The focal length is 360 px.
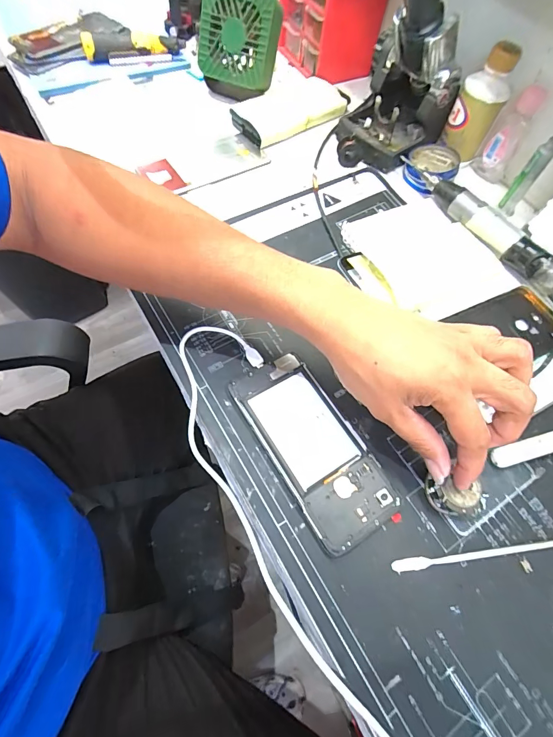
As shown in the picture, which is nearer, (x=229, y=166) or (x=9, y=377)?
(x=229, y=166)

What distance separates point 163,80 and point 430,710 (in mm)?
746

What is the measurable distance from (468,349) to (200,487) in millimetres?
445

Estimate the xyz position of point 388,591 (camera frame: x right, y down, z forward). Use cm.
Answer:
(8.0, 15.8, 25.6)

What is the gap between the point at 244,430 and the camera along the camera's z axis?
0.30m

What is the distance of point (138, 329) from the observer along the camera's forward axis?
123.3 cm

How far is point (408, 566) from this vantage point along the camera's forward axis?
262mm

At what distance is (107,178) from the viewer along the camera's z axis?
239 millimetres

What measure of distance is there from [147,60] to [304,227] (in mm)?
366

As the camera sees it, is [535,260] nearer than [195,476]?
Yes

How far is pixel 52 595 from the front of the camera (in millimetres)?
267

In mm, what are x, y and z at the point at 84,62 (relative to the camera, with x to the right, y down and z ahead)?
(-266, -423, 498)

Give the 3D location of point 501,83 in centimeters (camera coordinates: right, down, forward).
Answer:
(24.2, -30.7, 38.7)

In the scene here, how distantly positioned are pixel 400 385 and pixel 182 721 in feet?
1.32

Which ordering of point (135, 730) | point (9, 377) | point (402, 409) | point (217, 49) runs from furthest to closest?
point (9, 377) → point (217, 49) → point (135, 730) → point (402, 409)

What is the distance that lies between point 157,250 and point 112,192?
0.04 meters

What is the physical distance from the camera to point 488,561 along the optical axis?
0.27m

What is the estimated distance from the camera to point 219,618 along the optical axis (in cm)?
49.5

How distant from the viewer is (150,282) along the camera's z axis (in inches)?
10.57

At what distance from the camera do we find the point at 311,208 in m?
0.42

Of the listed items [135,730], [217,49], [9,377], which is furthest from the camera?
[9,377]

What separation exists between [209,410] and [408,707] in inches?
9.57
